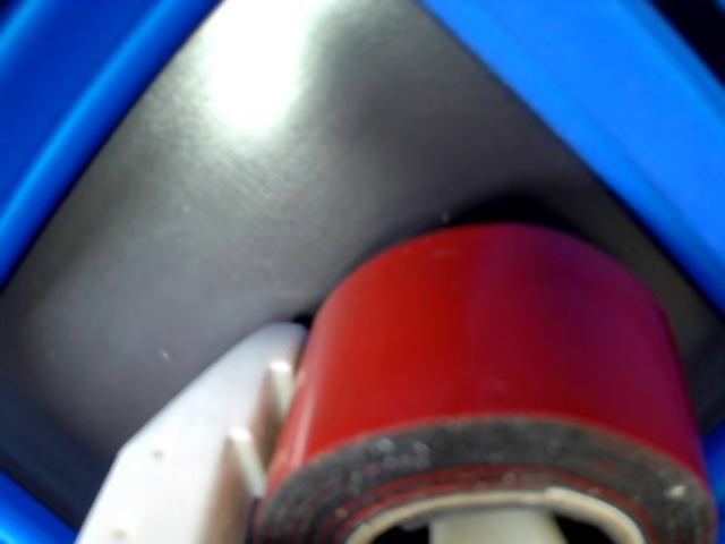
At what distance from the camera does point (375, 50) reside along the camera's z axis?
0.088 meters

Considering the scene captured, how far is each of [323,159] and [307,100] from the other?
0.019 metres

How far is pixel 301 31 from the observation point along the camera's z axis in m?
0.087

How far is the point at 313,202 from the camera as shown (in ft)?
0.333

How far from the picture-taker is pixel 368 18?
3.37 inches

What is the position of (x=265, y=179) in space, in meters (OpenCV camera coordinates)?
(-0.032, -0.033, 0.100)

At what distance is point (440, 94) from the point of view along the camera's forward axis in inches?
3.57

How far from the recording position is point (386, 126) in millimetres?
94

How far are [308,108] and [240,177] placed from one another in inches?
1.33

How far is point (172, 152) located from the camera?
0.325ft

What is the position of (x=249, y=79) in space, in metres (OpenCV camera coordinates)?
(-0.035, -0.063, 0.092)

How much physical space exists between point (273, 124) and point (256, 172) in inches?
0.68

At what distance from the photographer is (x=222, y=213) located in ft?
0.341

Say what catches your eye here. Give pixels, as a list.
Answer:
- red roll (499,341)
